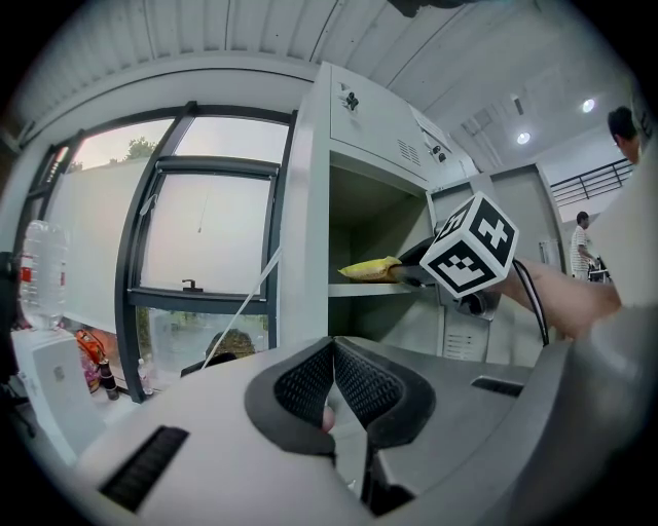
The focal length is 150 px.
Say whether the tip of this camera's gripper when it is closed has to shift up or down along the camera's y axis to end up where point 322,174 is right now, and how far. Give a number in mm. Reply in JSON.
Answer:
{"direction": "up", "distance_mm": 178}

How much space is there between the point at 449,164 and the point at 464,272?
0.538 meters

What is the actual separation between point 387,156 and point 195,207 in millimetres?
996

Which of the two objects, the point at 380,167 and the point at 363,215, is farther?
the point at 363,215

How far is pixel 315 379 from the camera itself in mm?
80

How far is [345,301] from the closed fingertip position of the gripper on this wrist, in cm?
54.6

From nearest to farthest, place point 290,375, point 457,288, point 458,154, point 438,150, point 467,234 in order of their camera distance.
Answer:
1. point 290,375
2. point 467,234
3. point 457,288
4. point 438,150
5. point 458,154

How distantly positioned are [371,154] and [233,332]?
3.718ft

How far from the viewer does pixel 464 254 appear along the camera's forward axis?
0.114m

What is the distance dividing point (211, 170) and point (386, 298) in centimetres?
117.5

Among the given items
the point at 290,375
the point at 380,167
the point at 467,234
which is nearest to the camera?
the point at 290,375

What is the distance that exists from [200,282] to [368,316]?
0.847 metres

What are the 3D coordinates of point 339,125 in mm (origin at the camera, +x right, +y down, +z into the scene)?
(19, -255, 235)

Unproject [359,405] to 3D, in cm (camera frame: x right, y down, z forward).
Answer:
(1.8, 8.6, 7.2)

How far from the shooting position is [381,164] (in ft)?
0.843

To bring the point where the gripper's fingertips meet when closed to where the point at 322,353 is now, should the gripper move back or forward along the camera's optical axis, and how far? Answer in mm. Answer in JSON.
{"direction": "back", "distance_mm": 19}

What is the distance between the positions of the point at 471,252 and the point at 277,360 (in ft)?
0.547

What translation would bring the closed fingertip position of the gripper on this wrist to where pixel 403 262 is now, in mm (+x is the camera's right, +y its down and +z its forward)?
(124, -52, 153)

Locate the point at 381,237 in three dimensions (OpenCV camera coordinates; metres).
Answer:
(0.170, -0.079, 0.488)

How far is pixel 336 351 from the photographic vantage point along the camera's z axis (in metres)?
0.097

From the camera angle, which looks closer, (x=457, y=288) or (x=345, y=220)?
(x=457, y=288)

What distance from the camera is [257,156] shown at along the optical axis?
89.7 cm

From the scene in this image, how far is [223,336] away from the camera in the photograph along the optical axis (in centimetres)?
44.6

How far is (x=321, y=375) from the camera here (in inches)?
3.42

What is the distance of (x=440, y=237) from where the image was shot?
0.488ft

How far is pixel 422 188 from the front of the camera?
30.0cm

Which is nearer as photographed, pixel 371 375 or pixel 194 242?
pixel 371 375
